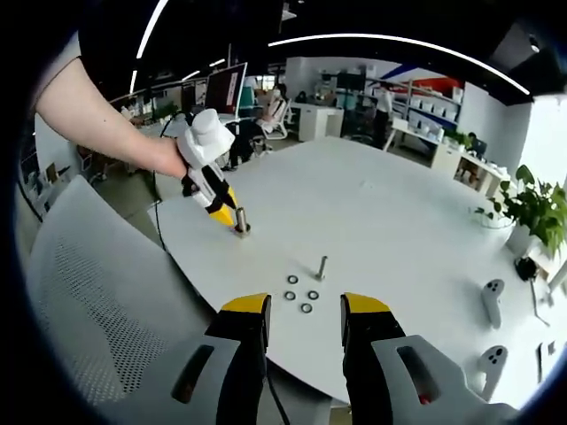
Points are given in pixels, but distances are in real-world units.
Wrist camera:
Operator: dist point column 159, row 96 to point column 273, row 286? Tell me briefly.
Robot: Close to 604.5 cm.
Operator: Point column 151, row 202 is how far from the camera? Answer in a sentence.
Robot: I'd say 175.7 cm.
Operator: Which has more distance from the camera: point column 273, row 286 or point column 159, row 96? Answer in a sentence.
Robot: The farther one is point column 159, row 96.
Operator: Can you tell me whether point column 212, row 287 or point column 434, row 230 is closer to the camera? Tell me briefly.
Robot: Point column 212, row 287, it seems.
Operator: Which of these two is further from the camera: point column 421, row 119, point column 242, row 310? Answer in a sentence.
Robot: Point column 421, row 119, it's more distant.
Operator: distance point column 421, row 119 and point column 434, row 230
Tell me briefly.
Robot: 592.8 cm or so.
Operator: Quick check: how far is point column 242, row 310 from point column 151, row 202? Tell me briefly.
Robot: Just about 241.1 cm.
